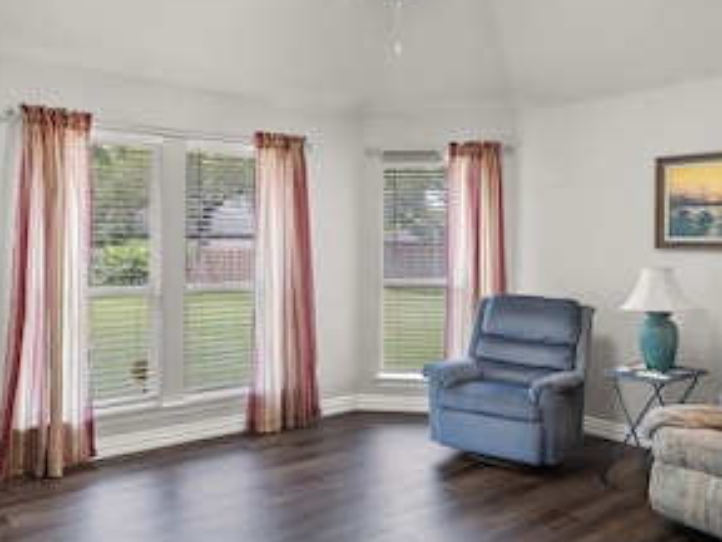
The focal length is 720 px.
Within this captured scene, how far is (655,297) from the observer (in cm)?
435

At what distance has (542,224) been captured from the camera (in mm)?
5521

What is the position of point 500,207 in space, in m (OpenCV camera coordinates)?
(1.02, -0.48, 5.52)

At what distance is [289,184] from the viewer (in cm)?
524

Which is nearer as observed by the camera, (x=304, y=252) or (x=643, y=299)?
(x=643, y=299)

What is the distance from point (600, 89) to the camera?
5066mm

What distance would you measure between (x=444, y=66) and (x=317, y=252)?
5.42 feet

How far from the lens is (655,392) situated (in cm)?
455

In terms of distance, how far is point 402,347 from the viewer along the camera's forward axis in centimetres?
585

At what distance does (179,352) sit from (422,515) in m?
2.07

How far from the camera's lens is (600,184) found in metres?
5.22

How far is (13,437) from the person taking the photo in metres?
3.99

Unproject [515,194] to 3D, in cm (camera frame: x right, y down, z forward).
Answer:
(115, -59, 563)

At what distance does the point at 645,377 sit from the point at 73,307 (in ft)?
11.0

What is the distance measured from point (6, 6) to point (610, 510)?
4.05 m

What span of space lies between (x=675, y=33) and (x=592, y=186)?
1.20 meters

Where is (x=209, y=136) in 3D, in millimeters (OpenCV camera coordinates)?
(-1066, -932, 4929)

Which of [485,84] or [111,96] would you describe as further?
[485,84]

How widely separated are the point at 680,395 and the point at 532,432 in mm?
1194

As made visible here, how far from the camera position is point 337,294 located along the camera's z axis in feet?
18.7
